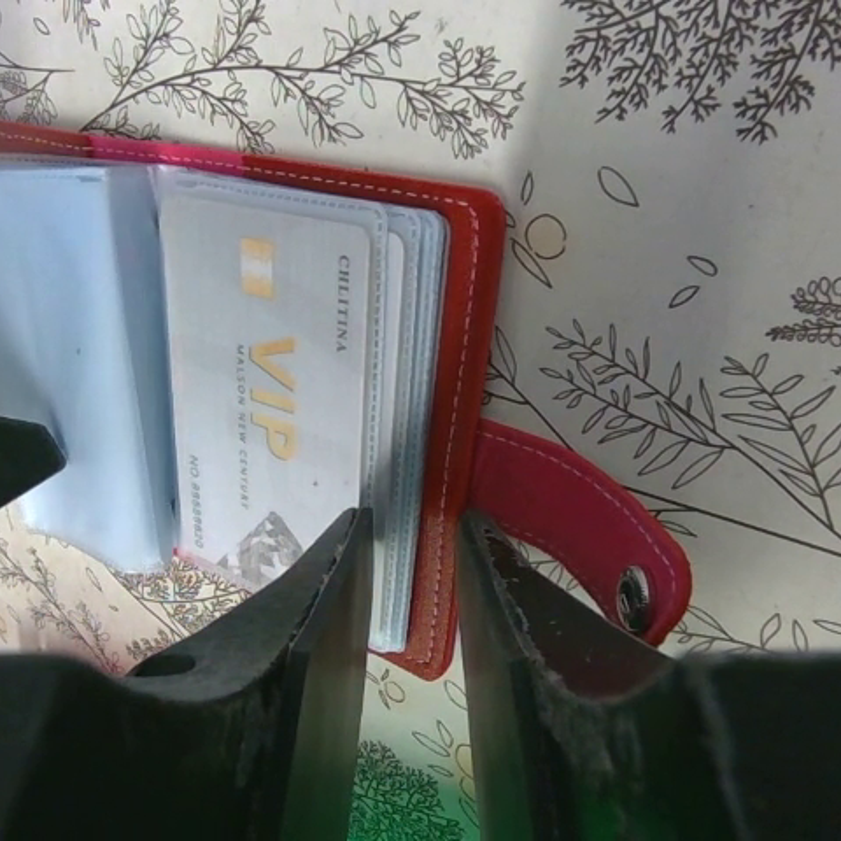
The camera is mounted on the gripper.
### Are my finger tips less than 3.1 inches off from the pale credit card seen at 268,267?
Yes.

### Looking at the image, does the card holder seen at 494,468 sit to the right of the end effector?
Yes.

